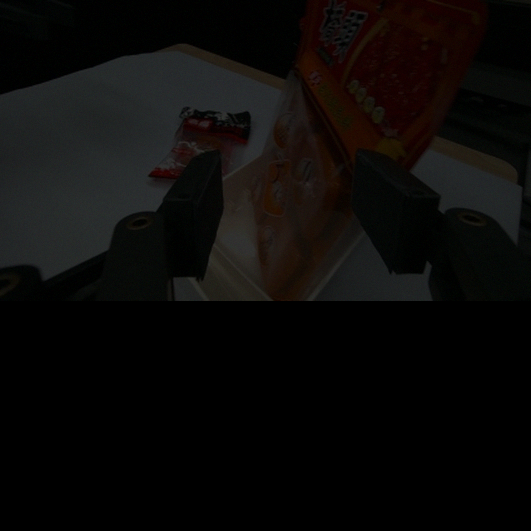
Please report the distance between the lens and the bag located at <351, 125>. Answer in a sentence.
The z-distance from the camera to the bag located at <351, 125> is 157 mm.
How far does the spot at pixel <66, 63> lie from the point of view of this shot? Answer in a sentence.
By my estimate, the spot at pixel <66, 63> is 1095 mm from the camera.
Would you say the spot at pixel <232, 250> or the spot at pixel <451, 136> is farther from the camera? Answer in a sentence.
Comparing how far the spot at pixel <232, 250> and the spot at pixel <451, 136> are from the camera, the farther is the spot at pixel <451, 136>.
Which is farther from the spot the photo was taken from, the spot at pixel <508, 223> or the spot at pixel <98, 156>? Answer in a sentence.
Comparing the spot at pixel <98, 156> and the spot at pixel <508, 223>, the more distant object is the spot at pixel <98, 156>.
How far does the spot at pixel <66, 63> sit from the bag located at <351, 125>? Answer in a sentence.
The vector from the bag located at <351, 125> to the spot at pixel <66, 63> has a length of 1315 mm.
